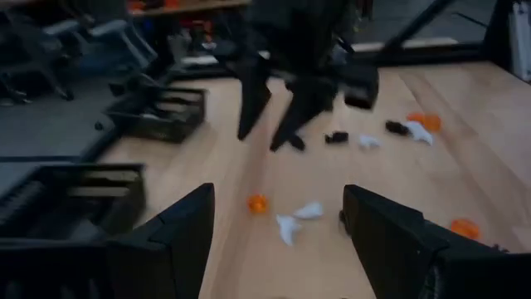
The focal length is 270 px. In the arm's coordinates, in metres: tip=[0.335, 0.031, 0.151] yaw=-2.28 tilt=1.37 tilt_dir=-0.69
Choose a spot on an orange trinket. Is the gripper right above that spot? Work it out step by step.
Orange trinket: at (258, 203)
Where the gripper would land: below the image
Offset right in the image ≈ -0.037 m
Offset up in the image ≈ 0.150 m
Image right, in the arm's axes = (cos(yaw), sin(yaw)) = (cos(-2.28), sin(-2.28)) = (-0.651, -0.759)
Image up, in the arm's axes = (-sin(yaw), cos(yaw)) = (0.759, -0.651)
Move = offset right × image right + offset up × image up = -0.037 × (-0.651, -0.759) + 0.150 × (0.759, -0.651) = (0.138, -0.070) m
Goal = tip + move = (0.335, 0.031) + (0.138, -0.070) = (0.473, -0.039) m
Length of the move = √(0.138² + (-0.070)²) = 0.155 m
Lined up (within 0.02 m)? 0.155 ≥ 0.02, so no
